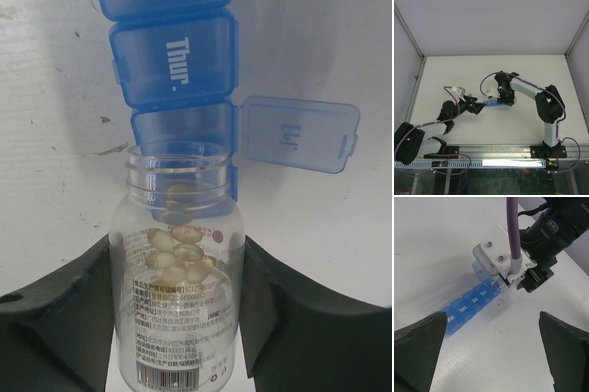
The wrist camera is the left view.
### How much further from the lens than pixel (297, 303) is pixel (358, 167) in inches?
around 4.0 in

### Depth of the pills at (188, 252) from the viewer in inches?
around 4.1 in

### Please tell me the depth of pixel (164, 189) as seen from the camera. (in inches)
around 4.1 in

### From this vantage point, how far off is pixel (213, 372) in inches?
around 4.5 in

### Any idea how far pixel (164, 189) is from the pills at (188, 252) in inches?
around 0.9 in

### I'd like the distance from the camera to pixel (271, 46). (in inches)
around 4.8 in

